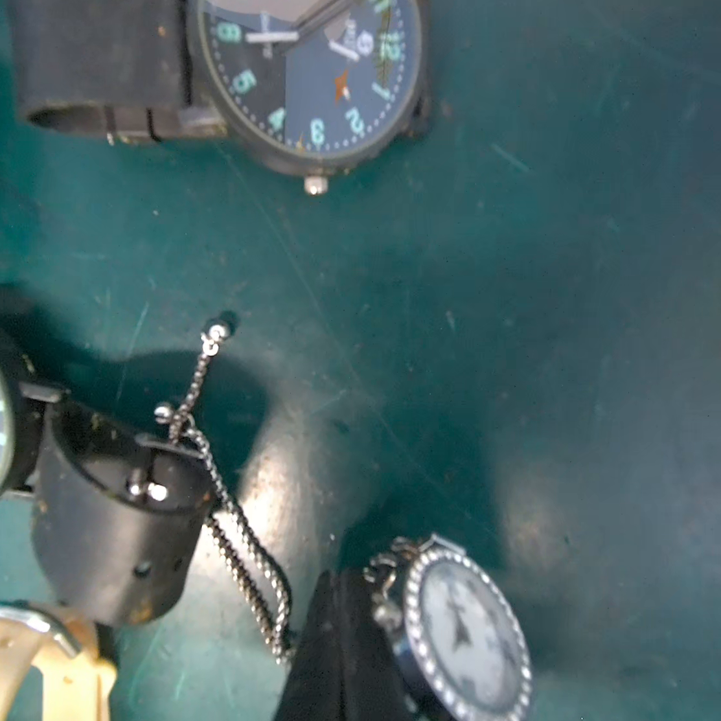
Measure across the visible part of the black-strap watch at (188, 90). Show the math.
Actual size ≈ 7.4 cm
Opposite edges: (17, 90), (428, 90)
Apparent size = 428 − 17 = 411 px
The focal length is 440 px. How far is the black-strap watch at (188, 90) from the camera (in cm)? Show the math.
Depth = focal length × actual size / apparent size = 440 × 7.4 / 411 = 7.9 cm
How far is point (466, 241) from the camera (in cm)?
9.1
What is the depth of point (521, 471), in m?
0.094
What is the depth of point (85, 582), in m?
0.076
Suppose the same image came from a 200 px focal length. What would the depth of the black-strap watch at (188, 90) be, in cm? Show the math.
Depth = focal length × actual size / apparent size = 200 × 7.4 / 411 = 3.6 cm
